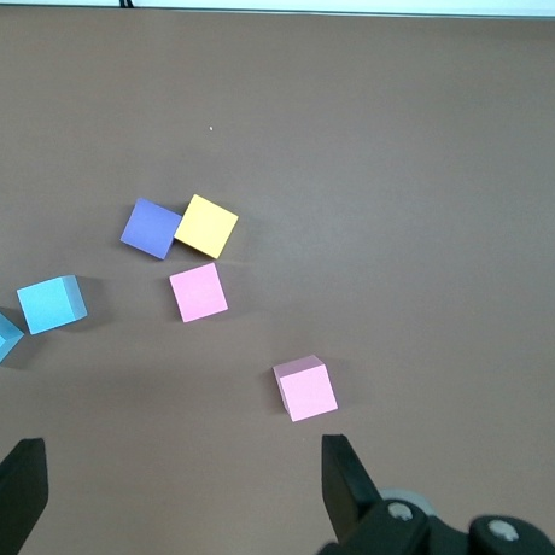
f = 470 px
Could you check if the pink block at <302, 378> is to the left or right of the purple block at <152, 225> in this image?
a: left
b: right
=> b: right
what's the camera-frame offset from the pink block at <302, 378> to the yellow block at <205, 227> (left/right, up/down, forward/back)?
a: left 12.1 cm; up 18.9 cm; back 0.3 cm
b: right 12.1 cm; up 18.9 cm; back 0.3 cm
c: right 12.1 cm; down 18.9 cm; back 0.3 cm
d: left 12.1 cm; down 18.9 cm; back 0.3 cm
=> a: left 12.1 cm; up 18.9 cm; back 0.3 cm
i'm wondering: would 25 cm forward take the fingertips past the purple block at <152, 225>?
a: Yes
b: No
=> b: No
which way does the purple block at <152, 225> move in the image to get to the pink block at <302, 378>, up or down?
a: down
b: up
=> a: down
